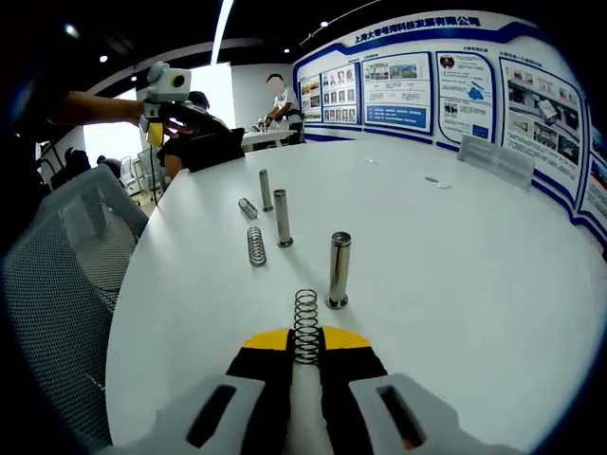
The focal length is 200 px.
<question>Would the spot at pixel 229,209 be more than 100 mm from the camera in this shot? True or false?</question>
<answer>true</answer>
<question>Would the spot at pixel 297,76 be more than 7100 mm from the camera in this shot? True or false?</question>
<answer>false</answer>
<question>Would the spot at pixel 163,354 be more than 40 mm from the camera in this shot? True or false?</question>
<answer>true</answer>
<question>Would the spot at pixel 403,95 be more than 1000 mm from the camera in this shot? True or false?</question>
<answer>true</answer>
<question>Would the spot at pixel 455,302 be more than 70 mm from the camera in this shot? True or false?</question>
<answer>true</answer>
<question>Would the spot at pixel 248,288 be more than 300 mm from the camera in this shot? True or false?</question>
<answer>false</answer>
